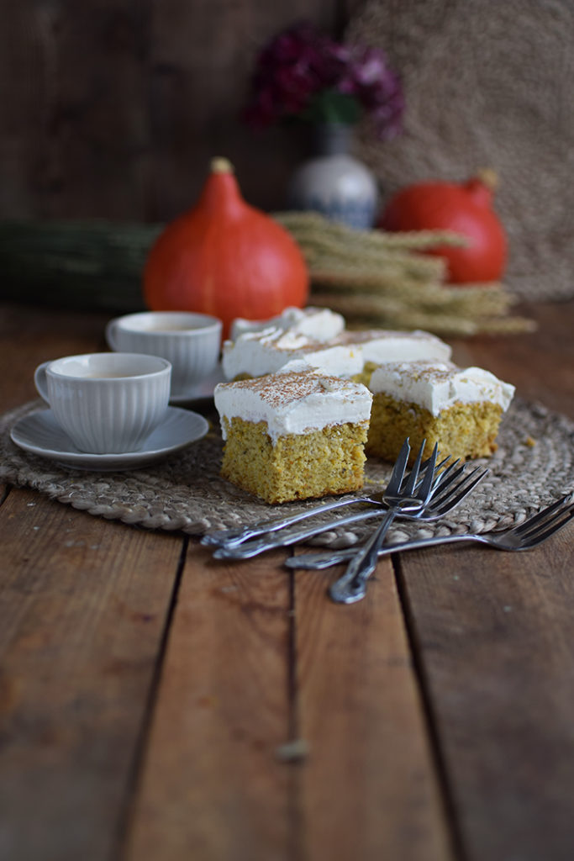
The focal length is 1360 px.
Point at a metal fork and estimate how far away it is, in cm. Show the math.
Pixel: (435, 509)
Edges: (216, 557), (487, 473)
Apparent size = √((487 − 216)² + (557 − 473)²) = 284 px
Physical size ≈ 15.4 cm
Depth = focal length × physical size ÷ apparent size = 1360 × 15.4 ÷ 284 = 73.7 cm
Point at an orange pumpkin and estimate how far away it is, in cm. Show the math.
Pixel: (224, 258)
Edges: (152, 248), (308, 271)
Apparent size = √((308 − 152)² + (271 − 248)²) = 158 px
Physical size ≈ 12.1 cm
Depth = focal length × physical size ÷ apparent size = 1360 × 12.1 ÷ 158 = 104.2 cm
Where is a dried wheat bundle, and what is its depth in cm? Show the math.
Pixel: (396, 279)
Edges: (277, 219), (530, 328)
Apparent size = √((530 − 277)² + (328 − 219)²) = 275 px
Physical size ≈ 23.9 cm
Depth = focal length × physical size ÷ apparent size = 1360 × 23.9 ÷ 275 = 118.2 cm
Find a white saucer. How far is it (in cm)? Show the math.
Pixel: (67, 455)
Edges: (12, 441), (205, 434)
Apparent size = √((205 − 12)² + (441 − 434)²) = 193 px
Physical size ≈ 11.4 cm
Depth = focal length × physical size ÷ apparent size = 1360 × 11.4 ÷ 193 = 80.3 cm
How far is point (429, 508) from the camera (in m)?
0.74
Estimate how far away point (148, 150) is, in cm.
146.0
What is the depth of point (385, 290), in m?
1.18
